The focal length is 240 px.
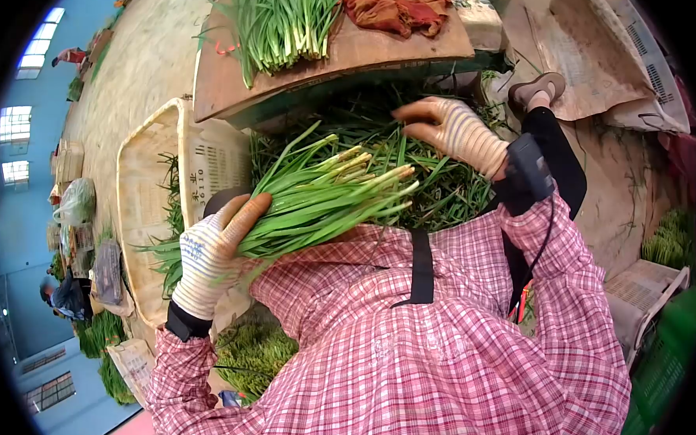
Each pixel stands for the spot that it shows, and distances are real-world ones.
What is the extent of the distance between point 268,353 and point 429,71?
883mm

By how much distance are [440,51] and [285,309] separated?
48.3cm

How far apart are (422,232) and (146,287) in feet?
3.037

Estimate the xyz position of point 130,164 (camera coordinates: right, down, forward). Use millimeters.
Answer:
(-818, -213, 615)

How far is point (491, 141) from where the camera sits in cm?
24.0

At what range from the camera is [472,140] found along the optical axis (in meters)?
0.247

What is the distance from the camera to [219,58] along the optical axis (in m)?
0.373

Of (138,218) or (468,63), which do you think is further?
(138,218)

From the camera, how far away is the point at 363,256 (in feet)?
1.282

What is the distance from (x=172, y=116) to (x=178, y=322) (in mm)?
611

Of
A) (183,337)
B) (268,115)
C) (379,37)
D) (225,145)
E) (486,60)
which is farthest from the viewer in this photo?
(225,145)

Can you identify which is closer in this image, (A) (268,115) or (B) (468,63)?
(B) (468,63)

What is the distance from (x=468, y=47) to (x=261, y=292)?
53.9cm

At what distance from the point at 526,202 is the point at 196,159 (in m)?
0.671

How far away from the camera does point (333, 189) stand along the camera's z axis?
28.4 cm

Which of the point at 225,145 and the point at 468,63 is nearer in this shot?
the point at 468,63

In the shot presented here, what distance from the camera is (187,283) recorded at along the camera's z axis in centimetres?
24.7

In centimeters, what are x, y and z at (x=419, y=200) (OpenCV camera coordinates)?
(16.3, -4.0, 53.3)

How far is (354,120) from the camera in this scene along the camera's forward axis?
1.567 feet

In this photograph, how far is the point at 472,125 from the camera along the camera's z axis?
24.7 centimetres

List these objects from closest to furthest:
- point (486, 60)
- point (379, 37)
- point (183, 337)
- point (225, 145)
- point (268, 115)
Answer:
point (183, 337) → point (379, 37) → point (486, 60) → point (268, 115) → point (225, 145)

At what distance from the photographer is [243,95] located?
1.173 ft

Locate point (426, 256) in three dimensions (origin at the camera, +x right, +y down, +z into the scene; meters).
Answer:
(0.122, 0.060, 0.360)
